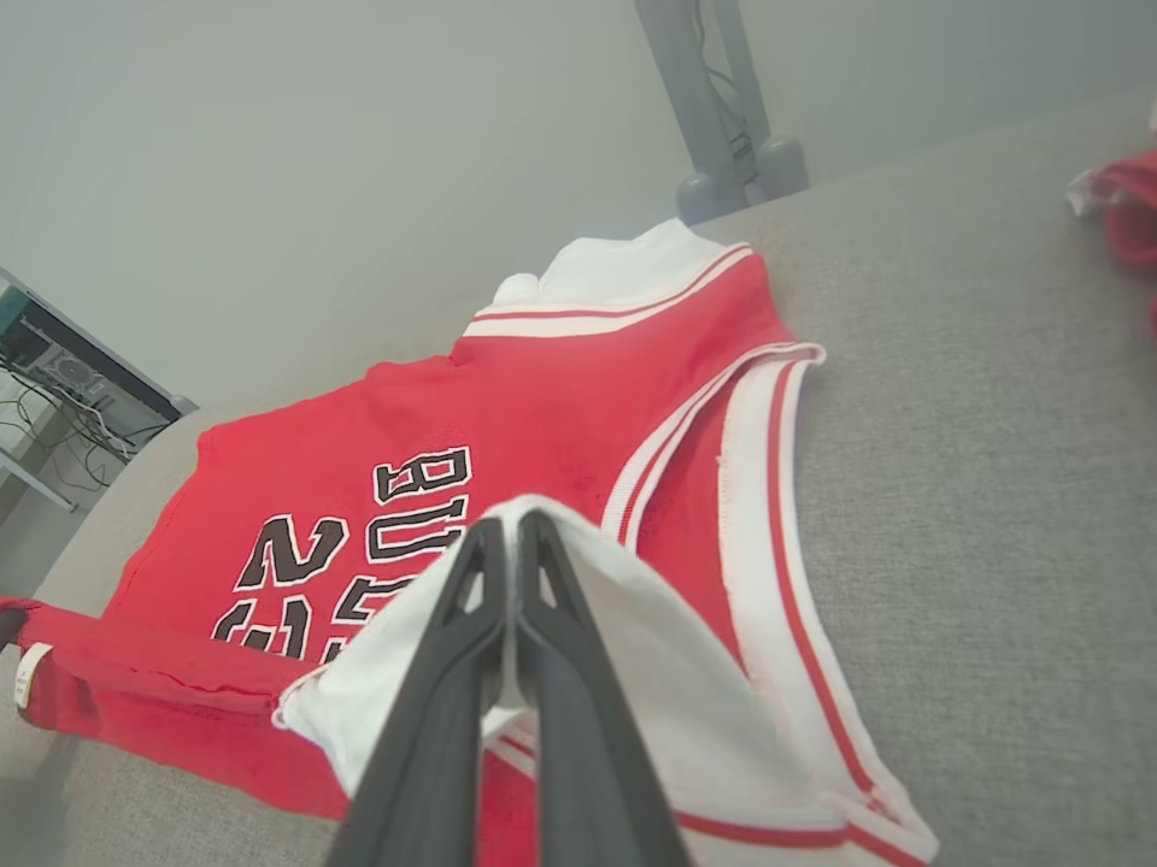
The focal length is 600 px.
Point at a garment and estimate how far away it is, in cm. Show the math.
Position in the image: (603, 357)
Edges: (118, 746), (747, 249)
Span in pixels = sqrt((747 - 118)^2 + (746 - 249)^2) = 802 px
True span ≈ 36.8 cm
Distance = focal length * true span / span in pixels = 600 * 36.8 / 802 = 27.5 cm
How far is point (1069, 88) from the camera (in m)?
0.449
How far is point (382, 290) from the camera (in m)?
0.766
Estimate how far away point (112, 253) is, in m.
0.802
